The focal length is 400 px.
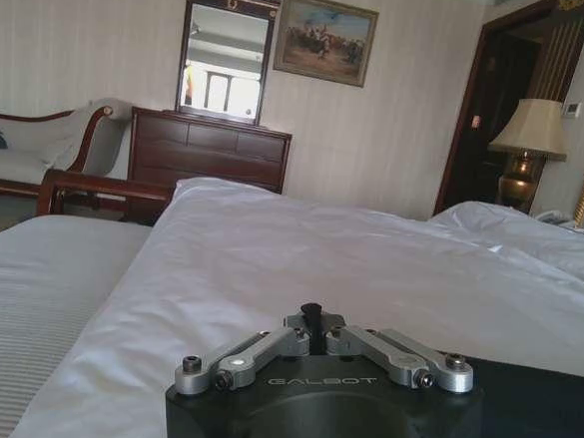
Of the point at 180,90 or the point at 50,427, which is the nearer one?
the point at 50,427

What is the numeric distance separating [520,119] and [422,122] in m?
1.311

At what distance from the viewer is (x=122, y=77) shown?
3141 mm

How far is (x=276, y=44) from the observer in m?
3.264

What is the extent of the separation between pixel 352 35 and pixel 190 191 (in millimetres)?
2648

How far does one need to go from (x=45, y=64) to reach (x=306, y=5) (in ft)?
6.889

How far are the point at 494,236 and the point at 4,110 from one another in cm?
349.3

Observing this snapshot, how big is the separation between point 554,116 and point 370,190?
164.3 centimetres

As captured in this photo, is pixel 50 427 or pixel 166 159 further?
pixel 166 159

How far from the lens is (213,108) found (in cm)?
327.0

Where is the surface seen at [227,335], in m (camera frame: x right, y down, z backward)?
(-0.072, 0.131, -0.436)

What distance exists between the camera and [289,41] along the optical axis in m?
3.278

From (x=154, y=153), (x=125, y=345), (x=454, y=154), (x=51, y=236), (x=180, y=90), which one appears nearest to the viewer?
(x=125, y=345)

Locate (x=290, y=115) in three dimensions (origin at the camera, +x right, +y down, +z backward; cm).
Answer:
(-1.7, -89.2, -342.2)

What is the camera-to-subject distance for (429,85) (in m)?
3.560

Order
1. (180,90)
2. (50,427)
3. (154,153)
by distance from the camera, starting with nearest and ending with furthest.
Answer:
1. (50,427)
2. (154,153)
3. (180,90)

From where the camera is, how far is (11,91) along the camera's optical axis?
119.20 inches

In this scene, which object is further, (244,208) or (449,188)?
(449,188)

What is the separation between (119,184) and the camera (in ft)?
4.798

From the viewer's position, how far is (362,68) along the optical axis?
3.426m

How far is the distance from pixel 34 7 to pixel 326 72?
227.7cm

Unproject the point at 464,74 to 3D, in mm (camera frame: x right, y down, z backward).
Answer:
(1555, -1304, -3586)

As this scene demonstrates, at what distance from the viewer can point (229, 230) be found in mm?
878
